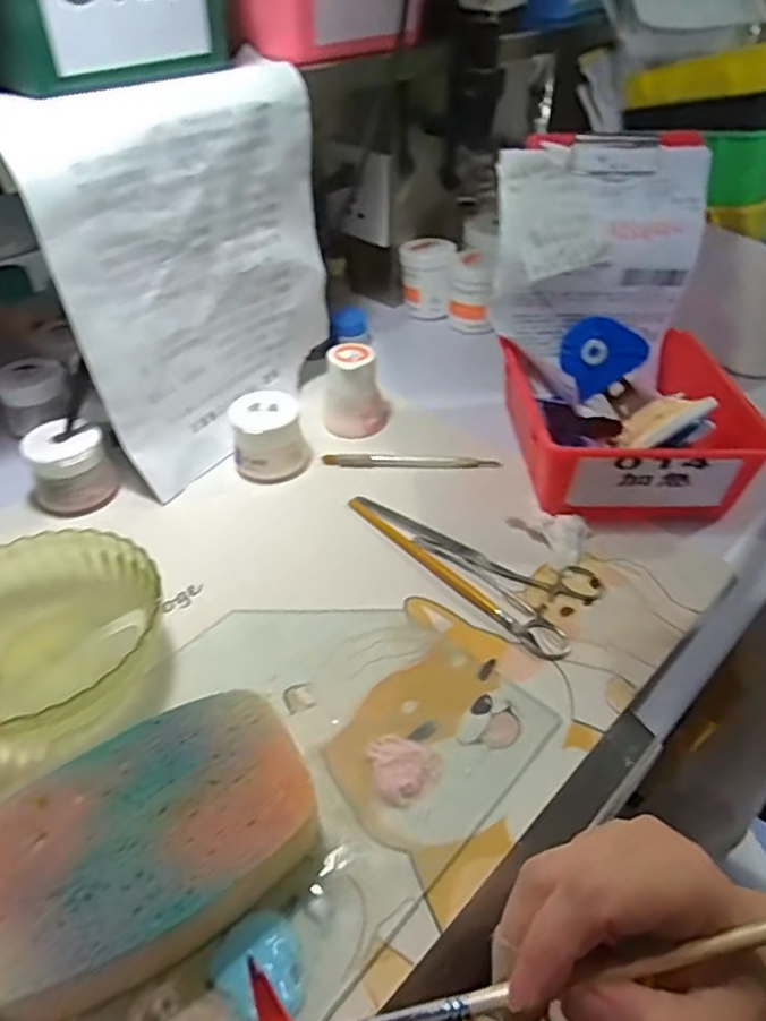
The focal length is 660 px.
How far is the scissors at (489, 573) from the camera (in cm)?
43.4
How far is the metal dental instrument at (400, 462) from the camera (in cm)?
50.5
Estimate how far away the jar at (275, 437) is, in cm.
49.2
